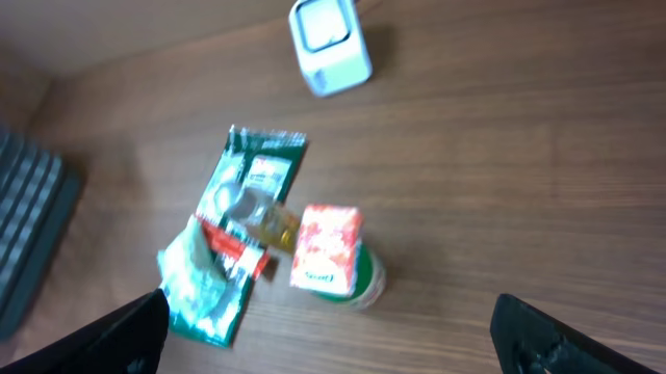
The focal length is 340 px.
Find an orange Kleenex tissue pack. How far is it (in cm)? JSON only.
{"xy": [329, 234], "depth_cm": 29.6}
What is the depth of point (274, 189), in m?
0.46
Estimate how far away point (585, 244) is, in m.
0.32
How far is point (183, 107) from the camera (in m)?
0.63
